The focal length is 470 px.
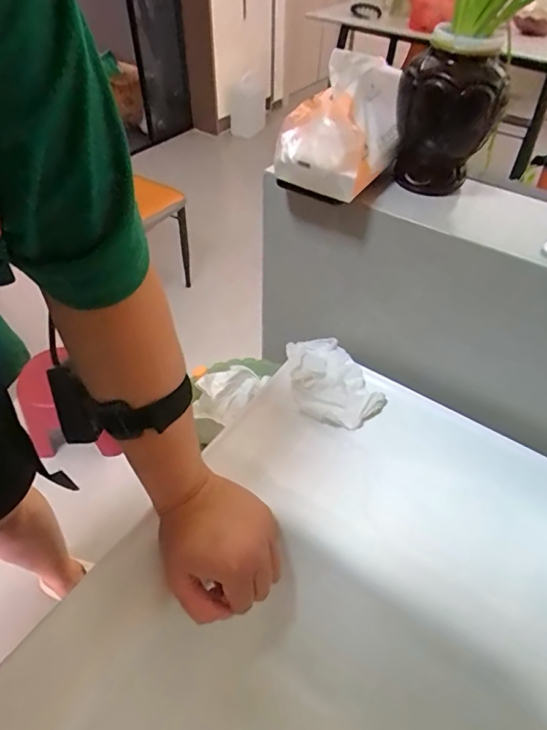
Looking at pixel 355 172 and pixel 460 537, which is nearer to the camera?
pixel 355 172

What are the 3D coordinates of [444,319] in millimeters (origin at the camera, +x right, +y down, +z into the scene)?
(189, -50, 520)

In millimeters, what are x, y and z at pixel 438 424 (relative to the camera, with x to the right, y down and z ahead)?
(187, 68, 534)

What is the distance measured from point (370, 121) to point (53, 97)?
1.073 ft

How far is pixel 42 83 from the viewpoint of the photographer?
8.22 inches

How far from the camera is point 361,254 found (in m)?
0.49

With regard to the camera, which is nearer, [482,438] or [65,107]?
[65,107]

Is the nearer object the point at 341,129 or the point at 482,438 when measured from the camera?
the point at 341,129

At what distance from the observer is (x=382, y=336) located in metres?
0.58

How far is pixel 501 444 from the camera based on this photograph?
0.50 metres

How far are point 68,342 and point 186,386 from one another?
0.321ft

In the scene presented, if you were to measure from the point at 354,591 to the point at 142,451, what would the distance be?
0.23 m

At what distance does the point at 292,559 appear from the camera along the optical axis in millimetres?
456

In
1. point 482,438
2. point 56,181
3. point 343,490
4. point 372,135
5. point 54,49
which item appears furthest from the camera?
point 343,490

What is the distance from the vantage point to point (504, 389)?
0.53m

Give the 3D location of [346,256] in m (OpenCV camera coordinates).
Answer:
(0.077, -0.116, 0.501)

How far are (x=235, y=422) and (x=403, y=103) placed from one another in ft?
1.41

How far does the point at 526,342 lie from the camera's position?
1.579 ft

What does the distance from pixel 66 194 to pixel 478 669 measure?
45.1 centimetres

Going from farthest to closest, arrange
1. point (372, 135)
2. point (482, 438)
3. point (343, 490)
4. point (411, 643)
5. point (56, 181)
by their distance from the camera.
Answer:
point (343, 490)
point (482, 438)
point (372, 135)
point (411, 643)
point (56, 181)

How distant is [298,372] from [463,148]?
28.3 centimetres

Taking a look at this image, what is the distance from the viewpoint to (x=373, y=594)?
1.398 ft

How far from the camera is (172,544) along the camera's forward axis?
0.39 m
